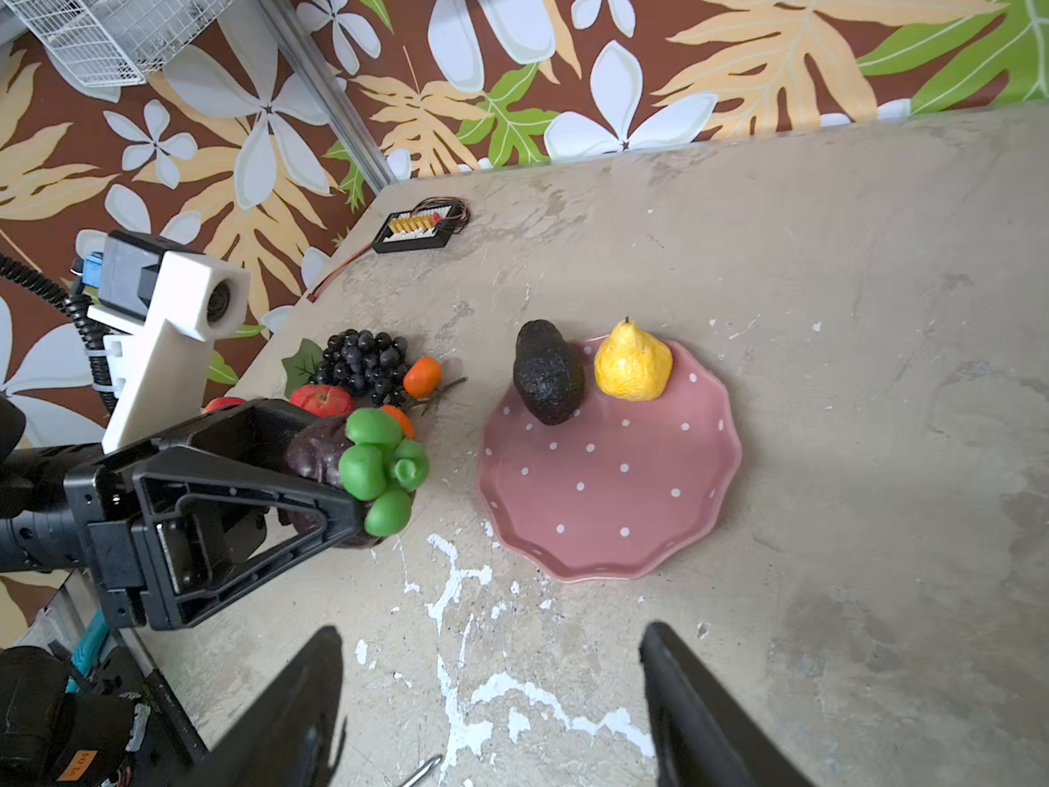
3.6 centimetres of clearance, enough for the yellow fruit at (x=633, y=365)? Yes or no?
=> No
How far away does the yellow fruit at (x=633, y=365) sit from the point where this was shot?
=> Close to 13 inches.
